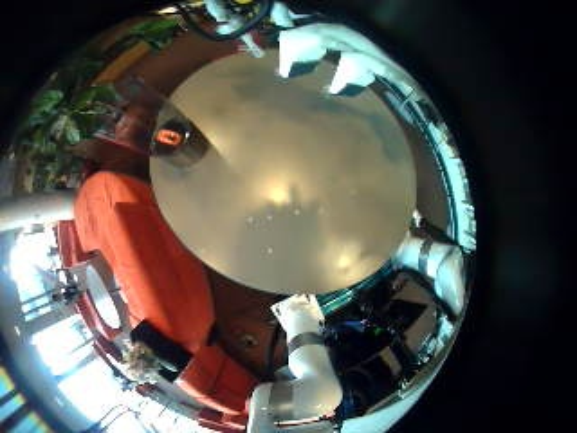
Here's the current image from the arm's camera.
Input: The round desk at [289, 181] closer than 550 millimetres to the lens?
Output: Yes.
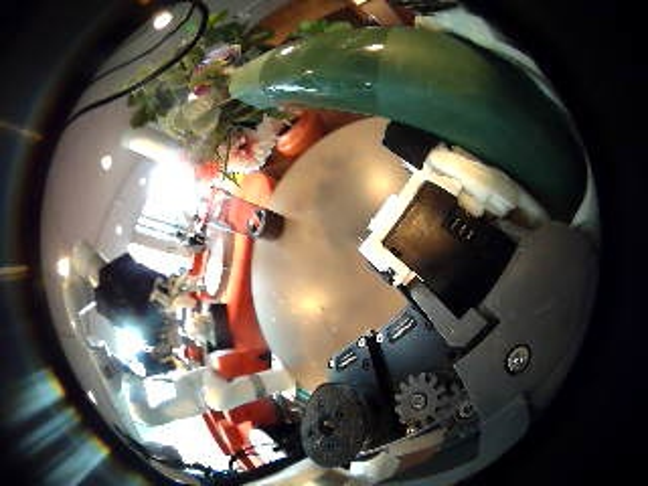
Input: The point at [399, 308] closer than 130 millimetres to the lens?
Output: No.
